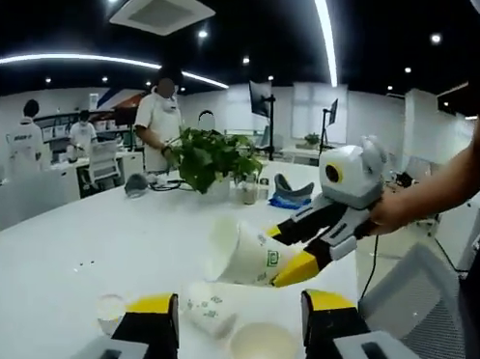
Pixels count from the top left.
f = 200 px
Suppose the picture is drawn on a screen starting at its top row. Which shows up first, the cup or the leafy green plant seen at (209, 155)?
the leafy green plant
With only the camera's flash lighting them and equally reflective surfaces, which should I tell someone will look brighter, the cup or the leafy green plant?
the cup
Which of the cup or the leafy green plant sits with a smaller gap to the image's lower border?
the cup
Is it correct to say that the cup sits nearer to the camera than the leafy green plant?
yes
